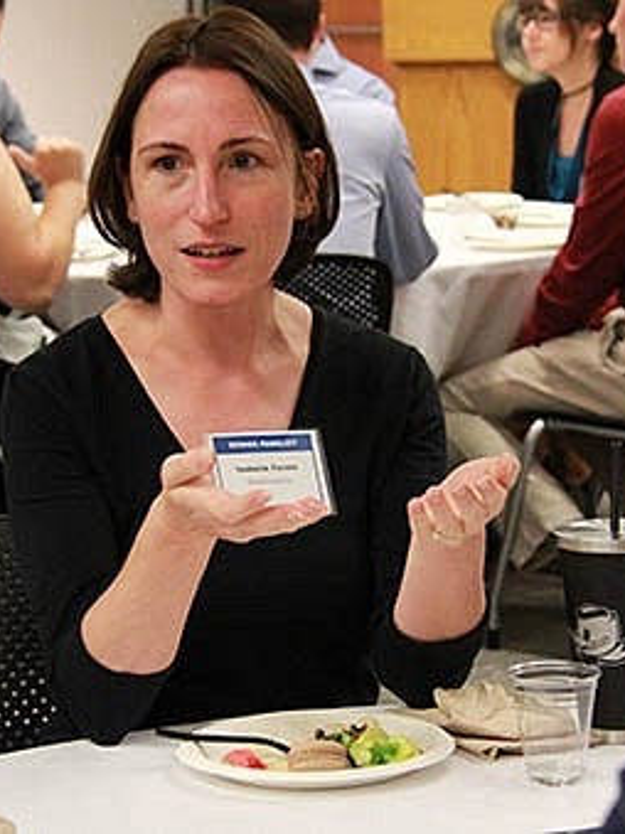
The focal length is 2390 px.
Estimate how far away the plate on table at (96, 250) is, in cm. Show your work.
Edges: (72, 256), (120, 255)
True size ≈ 11.5 cm
Apparent size = √((120 - 72)² + (256 - 255)²) = 48 px
Depth = focal length × true size / apparent size = 2390 × 11.5 / 48 = 572.6 cm
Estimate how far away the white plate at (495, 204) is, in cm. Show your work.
Edges: (460, 200), (523, 200)
True size ≈ 16.8 cm
Apparent size = 523 - 460 = 63 px
Depth = focal length × true size / apparent size = 2390 × 16.8 / 63 = 637.3 cm
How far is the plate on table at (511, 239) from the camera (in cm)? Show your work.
Edges: (466, 240), (565, 240)
True size ≈ 24.2 cm
Apparent size = 565 - 466 = 99 px
Depth = focal length × true size / apparent size = 2390 × 24.2 / 99 = 584.2 cm
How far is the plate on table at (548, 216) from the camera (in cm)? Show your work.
Edges: (518, 213), (572, 216)
True size ≈ 14.1 cm
Apparent size = √((572 - 518)² + (216 - 213)²) = 54 px
Depth = focal length × true size / apparent size = 2390 × 14.1 / 54 = 624.1 cm
